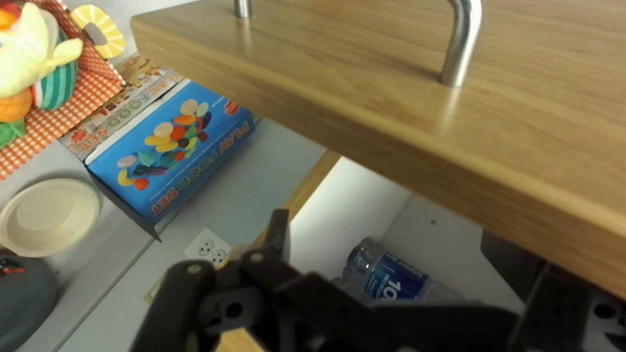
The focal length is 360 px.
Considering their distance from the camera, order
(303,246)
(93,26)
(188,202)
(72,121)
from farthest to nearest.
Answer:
(188,202) → (72,121) → (93,26) → (303,246)

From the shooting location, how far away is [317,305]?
3.41 inches

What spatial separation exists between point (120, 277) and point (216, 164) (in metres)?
0.315

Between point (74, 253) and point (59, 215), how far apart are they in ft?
0.343

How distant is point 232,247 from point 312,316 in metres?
0.673

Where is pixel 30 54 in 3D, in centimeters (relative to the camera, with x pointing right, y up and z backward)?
(-34.2, 14.7, -43.2)

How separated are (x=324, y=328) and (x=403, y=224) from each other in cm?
55.5

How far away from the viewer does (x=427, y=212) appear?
0.613 m

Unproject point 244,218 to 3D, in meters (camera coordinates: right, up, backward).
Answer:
(-0.146, -0.089, -0.752)

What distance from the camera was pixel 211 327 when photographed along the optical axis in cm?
10.9

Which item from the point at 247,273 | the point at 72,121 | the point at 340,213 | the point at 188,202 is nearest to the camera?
the point at 247,273

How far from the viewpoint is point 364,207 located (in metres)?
0.460

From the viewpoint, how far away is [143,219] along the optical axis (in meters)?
0.617

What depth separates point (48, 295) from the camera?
72.0cm

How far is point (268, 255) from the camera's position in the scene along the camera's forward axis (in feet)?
0.381

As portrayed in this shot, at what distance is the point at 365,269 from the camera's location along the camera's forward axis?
0.510 metres

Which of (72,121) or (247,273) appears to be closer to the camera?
(247,273)

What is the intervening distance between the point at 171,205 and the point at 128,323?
251 mm

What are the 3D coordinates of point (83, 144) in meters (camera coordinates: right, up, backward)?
(-0.346, 0.048, -0.538)

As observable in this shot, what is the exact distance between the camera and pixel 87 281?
765 mm

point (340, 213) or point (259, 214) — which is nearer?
point (340, 213)

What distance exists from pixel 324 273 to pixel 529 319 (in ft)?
1.278

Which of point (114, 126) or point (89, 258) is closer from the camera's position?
point (114, 126)
